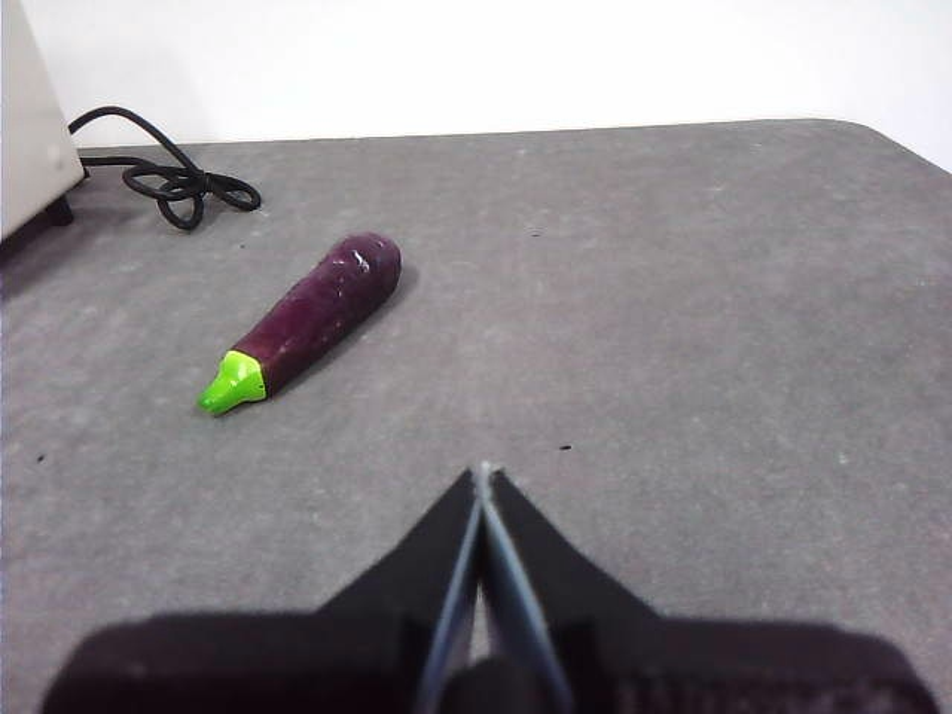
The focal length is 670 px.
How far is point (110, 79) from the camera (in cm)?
71.6
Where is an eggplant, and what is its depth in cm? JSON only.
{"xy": [354, 278], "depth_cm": 38.8}
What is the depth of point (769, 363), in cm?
36.2
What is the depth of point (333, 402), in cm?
34.5
